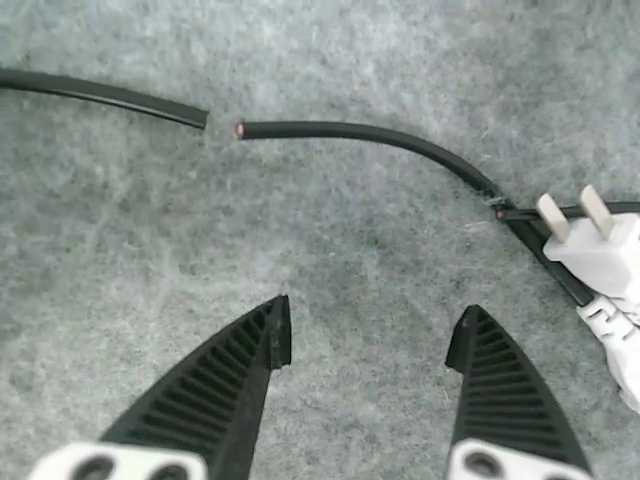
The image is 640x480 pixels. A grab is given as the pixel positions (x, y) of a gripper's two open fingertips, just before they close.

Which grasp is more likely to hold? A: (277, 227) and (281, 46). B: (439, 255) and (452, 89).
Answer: A

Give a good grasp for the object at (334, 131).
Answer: [[313, 222], [320, 51]]

